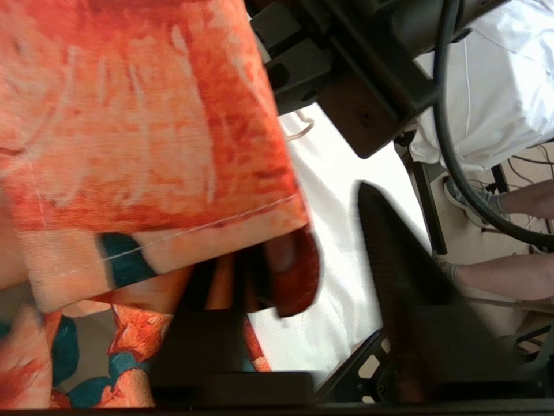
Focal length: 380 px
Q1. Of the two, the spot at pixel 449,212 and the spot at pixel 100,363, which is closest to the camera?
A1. the spot at pixel 100,363

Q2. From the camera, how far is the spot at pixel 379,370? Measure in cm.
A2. 45.0 cm

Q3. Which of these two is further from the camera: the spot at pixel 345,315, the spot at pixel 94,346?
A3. the spot at pixel 345,315

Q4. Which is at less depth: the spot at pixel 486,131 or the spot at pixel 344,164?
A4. the spot at pixel 344,164

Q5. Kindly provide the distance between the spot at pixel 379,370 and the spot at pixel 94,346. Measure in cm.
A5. 33.2 cm

